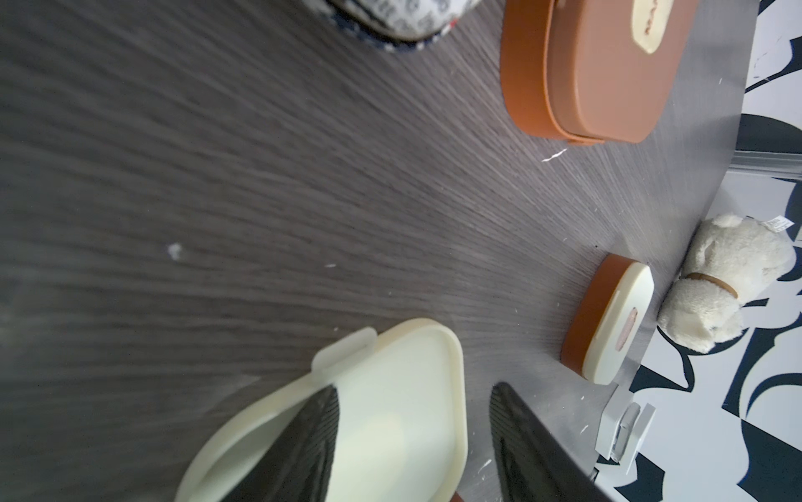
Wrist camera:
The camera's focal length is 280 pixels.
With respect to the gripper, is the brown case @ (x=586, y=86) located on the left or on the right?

right

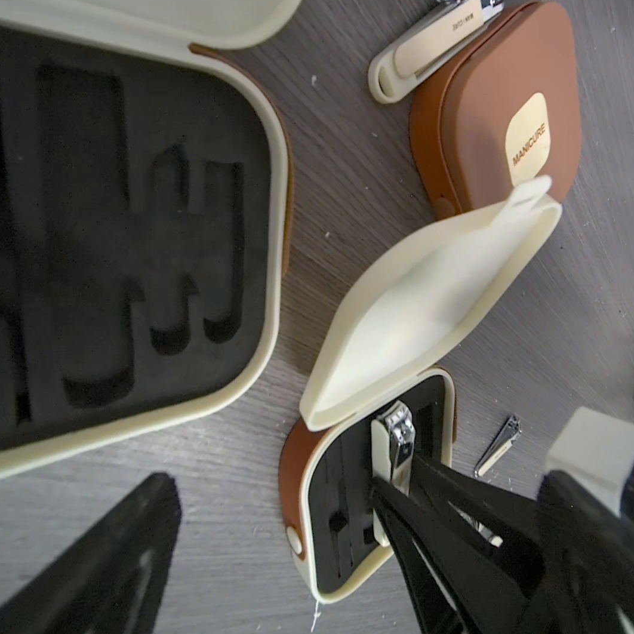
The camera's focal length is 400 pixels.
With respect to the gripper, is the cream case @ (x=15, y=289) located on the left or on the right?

left

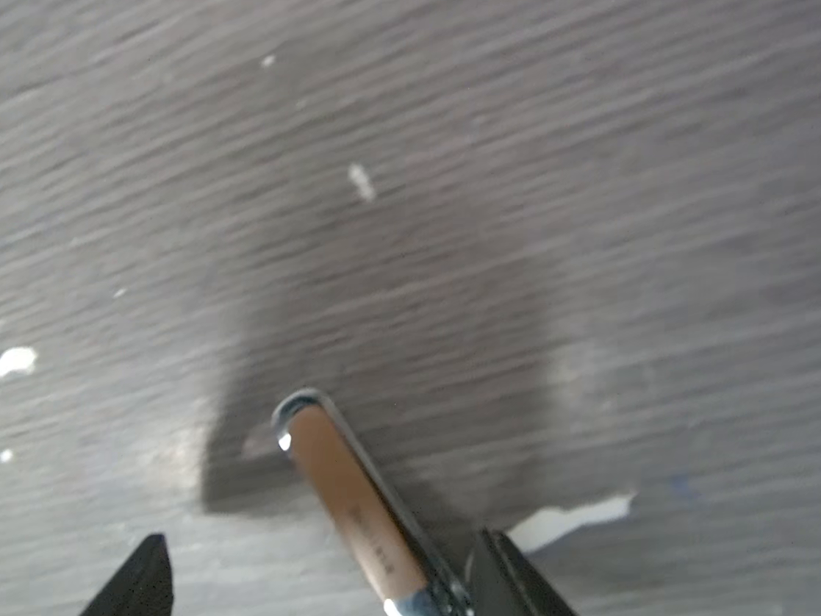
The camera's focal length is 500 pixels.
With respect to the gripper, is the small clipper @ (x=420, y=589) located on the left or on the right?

right

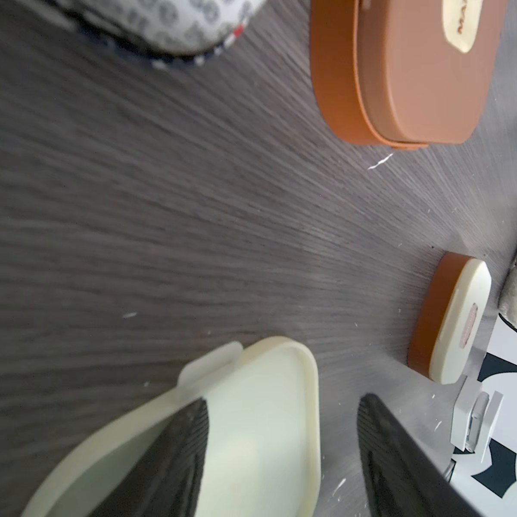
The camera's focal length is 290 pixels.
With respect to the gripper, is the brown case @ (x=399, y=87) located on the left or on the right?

right

